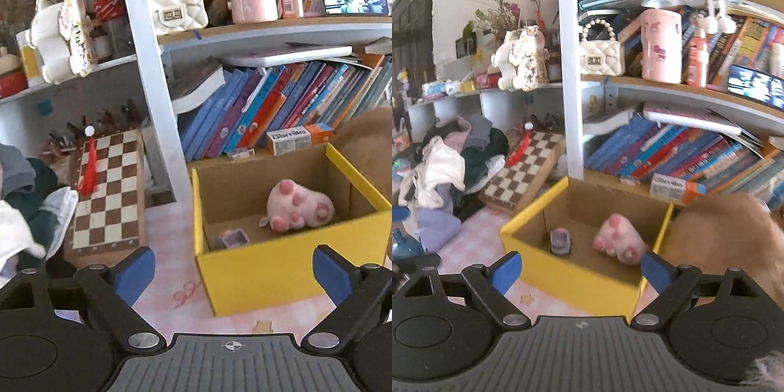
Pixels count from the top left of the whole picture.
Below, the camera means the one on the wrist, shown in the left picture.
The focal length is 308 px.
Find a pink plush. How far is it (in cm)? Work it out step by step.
Location: (298, 205)
Opposite edges: (266, 208), (330, 198)
Size in pixels = √((330 - 266)² + (208 - 198)²) = 65 px
Real size ≈ 10.4 cm
Distance = focal length × real size / size in pixels = 308 × 10.4 / 65 = 49.3 cm
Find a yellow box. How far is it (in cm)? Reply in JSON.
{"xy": [287, 269], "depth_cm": 34.4}
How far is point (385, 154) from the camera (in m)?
0.453
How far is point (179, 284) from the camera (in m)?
0.438
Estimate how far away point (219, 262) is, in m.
0.325
